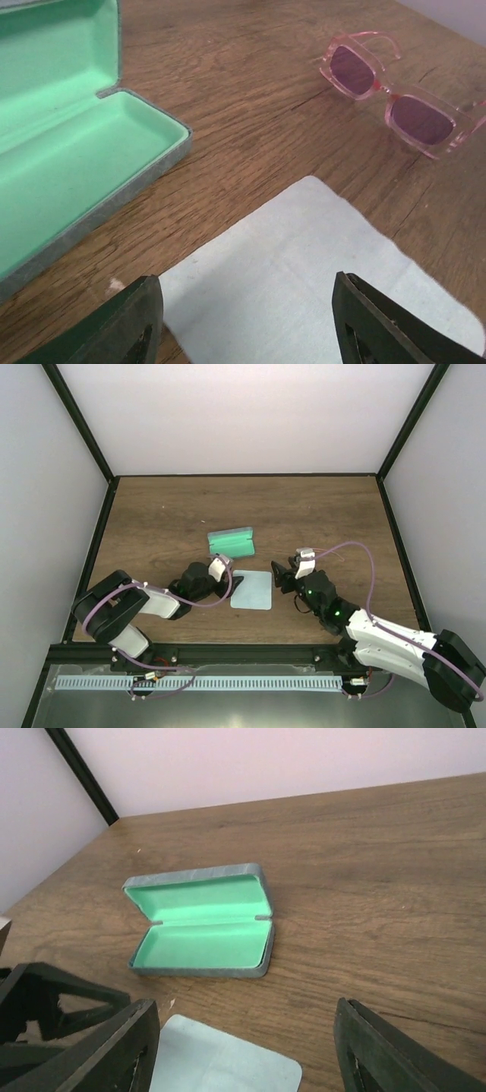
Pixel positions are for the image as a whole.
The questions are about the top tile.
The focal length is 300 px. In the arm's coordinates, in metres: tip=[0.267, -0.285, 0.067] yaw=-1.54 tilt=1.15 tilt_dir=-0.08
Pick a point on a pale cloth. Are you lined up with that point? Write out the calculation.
Pale cloth: pixel (304, 258)
Where the gripper would land if lowered straight down: (219, 335)
Error right in the picture ~ 0.046 m
Error up in the picture ~ 0.043 m
Picture right, in the arm's axes = (cos(yaw), sin(yaw)) = (cos(-1.54), sin(-1.54)) = (0.031, -1.000)
Picture up, in the arm's axes = (-sin(yaw), cos(yaw)) = (1.000, 0.031)
Move = error right * picture right + error up * picture up = 0.046 * (0.031, -1.000) + 0.043 * (1.000, 0.031) = (0.044, -0.045) m
Target = tip + move = (0.267, -0.285) + (0.044, -0.045) = (0.311, -0.330) m
Distance to move = sqrt(0.044**2 + (-0.045)**2) = 0.063 m
Lined up (within 0.02 m)? 0.063 >= 0.02, so no
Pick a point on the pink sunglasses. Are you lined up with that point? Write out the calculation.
Pink sunglasses: pixel (395, 98)
Where the gripper would land if lowered straight down: (219, 335)
Error right in the picture ~ 0.137 m
Error up in the picture ~ 0.185 m
Picture right, in the arm's axes = (cos(yaw), sin(yaw)) = (cos(-1.54), sin(-1.54)) = (0.031, -1.000)
Picture up, in the arm's axes = (-sin(yaw), cos(yaw)) = (1.000, 0.031)
Move = error right * picture right + error up * picture up = 0.137 * (0.031, -1.000) + 0.185 * (1.000, 0.031) = (0.189, -0.131) m
Target = tip + move = (0.267, -0.285) + (0.189, -0.131) = (0.456, -0.416) m
Distance to move = sqrt(0.189**2 + (-0.131)**2) = 0.230 m
Lined up (within 0.02 m)? 0.230 >= 0.02, so no
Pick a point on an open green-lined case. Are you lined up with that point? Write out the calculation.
Open green-lined case: pixel (68, 151)
Where the gripper would land if lowered straight down: (219, 335)
Error right in the picture ~ -0.099 m
Error up in the picture ~ 0.096 m
Picture right, in the arm's axes = (cos(yaw), sin(yaw)) = (cos(-1.54), sin(-1.54)) = (0.031, -1.000)
Picture up, in the arm's axes = (-sin(yaw), cos(yaw)) = (1.000, 0.031)
Move = error right * picture right + error up * picture up = -0.099 * (0.031, -1.000) + 0.096 * (1.000, 0.031) = (0.093, 0.102) m
Target = tip + move = (0.267, -0.285) + (0.093, 0.102) = (0.360, -0.183) m
Distance to move = sqrt(0.093**2 + 0.102**2) = 0.138 m
Lined up (within 0.02 m)? 0.138 >= 0.02, so no
